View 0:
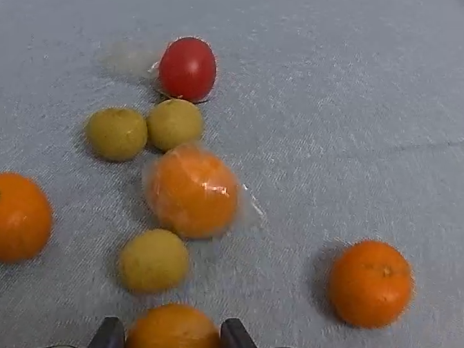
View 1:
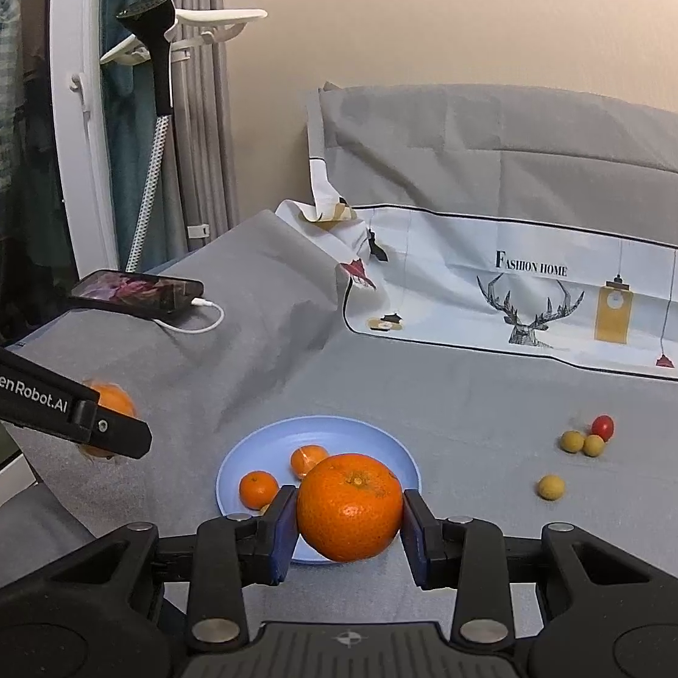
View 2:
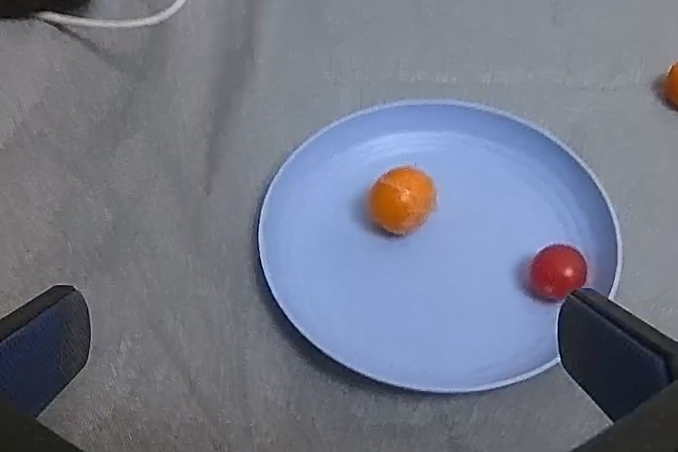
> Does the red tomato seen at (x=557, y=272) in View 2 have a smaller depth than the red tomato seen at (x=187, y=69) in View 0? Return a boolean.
False
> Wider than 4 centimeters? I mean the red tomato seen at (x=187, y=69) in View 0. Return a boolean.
False
